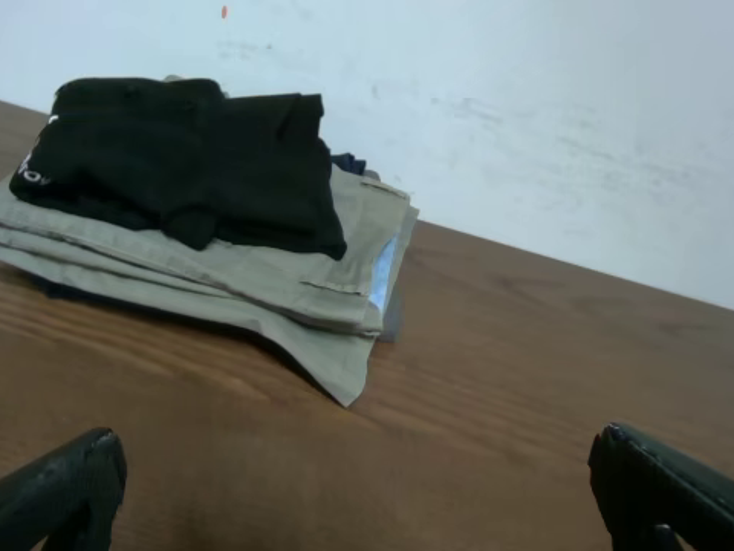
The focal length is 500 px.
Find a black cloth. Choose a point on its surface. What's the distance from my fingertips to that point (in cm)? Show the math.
Where the fingertips would meet: at (354, 452), depth ≈ 9.5 cm
Black cloth: at (167, 158), depth ≈ 32.2 cm
Ahead = object depth − fingertip depth = 32.2 − 9.5 = 22.7 cm
Right of the fingertips ≈ -12.4 cm
Down from the fingertips ≈ -11.1 cm
Straight-line distance = √(ahead² + right² + down²) = √(22.7² + (-12.4)² + (-11.1)²) = 28.1 cm
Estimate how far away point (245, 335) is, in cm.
35.5
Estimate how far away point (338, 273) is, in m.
0.354
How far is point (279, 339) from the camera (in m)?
0.309
